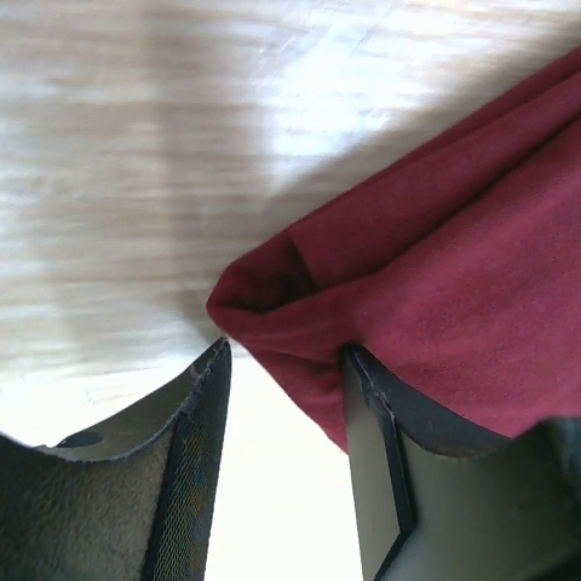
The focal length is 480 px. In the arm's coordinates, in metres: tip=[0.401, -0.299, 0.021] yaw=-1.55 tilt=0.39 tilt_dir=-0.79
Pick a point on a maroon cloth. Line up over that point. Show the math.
Maroon cloth: pixel (506, 265)
Going straight down, the gripper lands at: (288, 351)
Offset right in the picture ~ 0.069 m
Offset up in the picture ~ 0.024 m
Picture right, in the arm's axes = (cos(yaw), sin(yaw)) = (cos(-1.55), sin(-1.55)) = (0.021, -1.000)
Picture up, in the arm's axes = (-sin(yaw), cos(yaw)) = (1.000, 0.021)
Move = offset right * picture right + offset up * picture up = 0.069 * (0.021, -1.000) + 0.024 * (1.000, 0.021) = (0.025, -0.068) m
Goal = tip + move = (0.401, -0.299) + (0.025, -0.068) = (0.426, -0.367) m
Distance to move = sqrt(0.025**2 + (-0.068)**2) = 0.072 m
Lined up already (within 0.02 m)? 0.072 >= 0.02, so no
